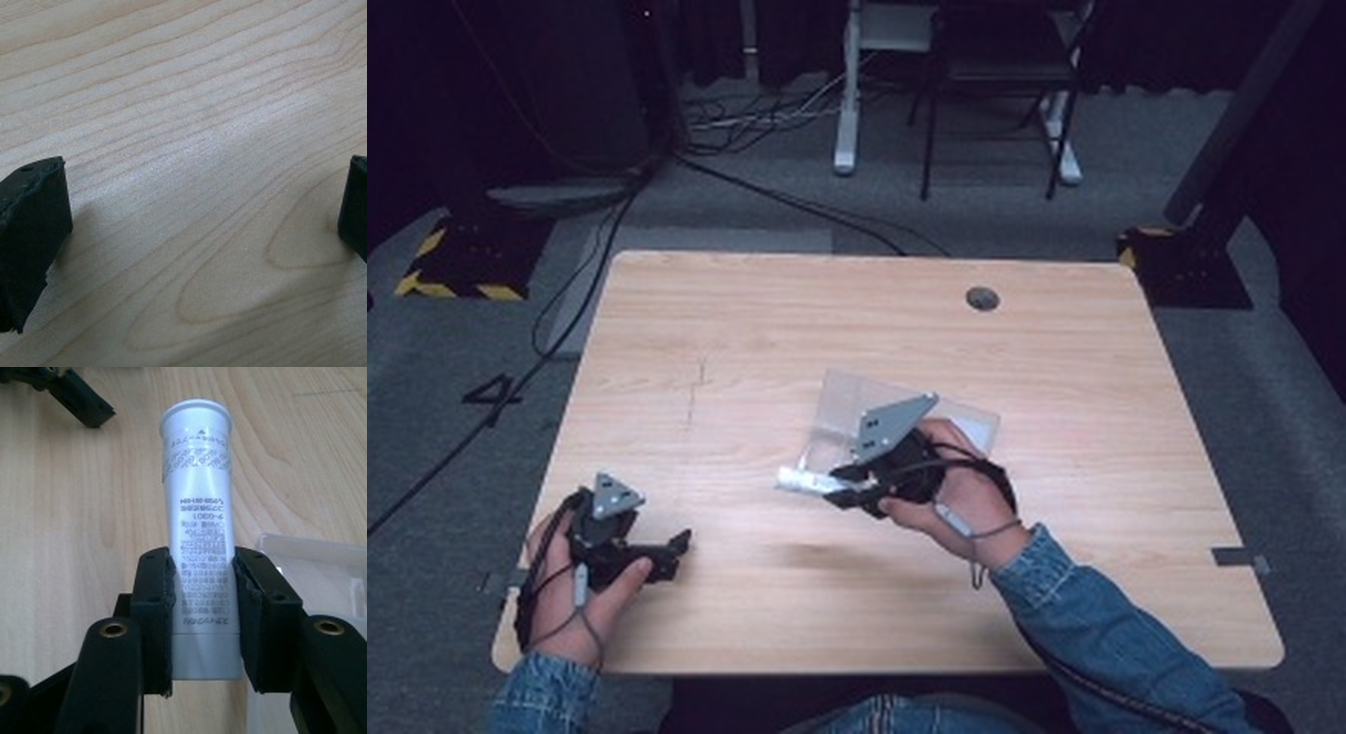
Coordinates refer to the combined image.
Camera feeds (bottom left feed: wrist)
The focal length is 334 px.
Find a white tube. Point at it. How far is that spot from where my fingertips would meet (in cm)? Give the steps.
Where the fingertips would meet: pixel (198, 569), depth ≈ 11.2 cm
White tube: pixel (198, 529), depth ≈ 9.5 cm
Ahead = object depth - fingertip depth = 9.5 - 11.2 = -1.7 cm
Right of the fingertips ≈ -0.1 cm
Down from the fingertips ≈ -1.2 cm
Straight-line distance = √(ahead² + right² + down²) = √((-1.7)² + (-0.1)² + (-1.2)²) = 2.1 cm
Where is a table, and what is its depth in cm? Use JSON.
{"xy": [3, 557], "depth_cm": 18.9}
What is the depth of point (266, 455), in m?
0.24
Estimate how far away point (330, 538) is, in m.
0.21
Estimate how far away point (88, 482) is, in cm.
21.7
